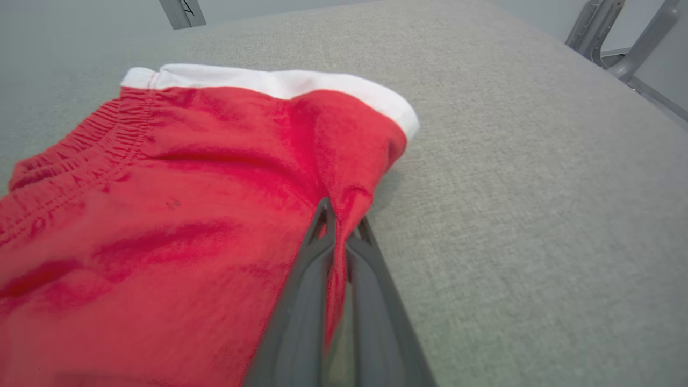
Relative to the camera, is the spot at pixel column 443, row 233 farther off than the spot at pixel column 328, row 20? No.
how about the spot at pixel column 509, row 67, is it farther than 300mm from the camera No.
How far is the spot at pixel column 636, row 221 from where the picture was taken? 116mm.
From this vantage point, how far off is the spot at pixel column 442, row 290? 103mm.
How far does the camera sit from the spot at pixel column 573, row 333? 93mm.
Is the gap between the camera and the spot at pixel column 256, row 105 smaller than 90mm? No.
